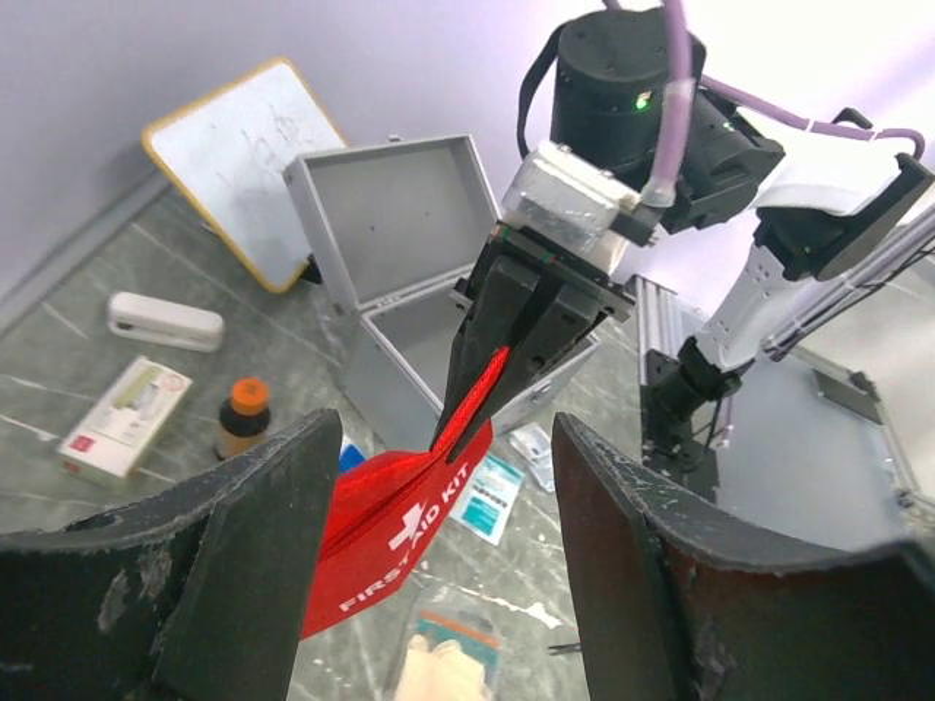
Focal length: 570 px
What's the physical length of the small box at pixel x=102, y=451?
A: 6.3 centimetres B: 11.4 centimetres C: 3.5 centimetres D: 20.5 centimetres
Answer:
B: 11.4 centimetres
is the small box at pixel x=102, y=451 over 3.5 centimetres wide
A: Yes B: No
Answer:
A: Yes
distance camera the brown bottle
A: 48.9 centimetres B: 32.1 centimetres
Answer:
A: 48.9 centimetres
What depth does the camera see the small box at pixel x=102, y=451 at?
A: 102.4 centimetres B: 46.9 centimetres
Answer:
B: 46.9 centimetres
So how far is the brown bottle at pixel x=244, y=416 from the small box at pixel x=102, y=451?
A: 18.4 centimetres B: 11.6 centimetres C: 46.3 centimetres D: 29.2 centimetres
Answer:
B: 11.6 centimetres
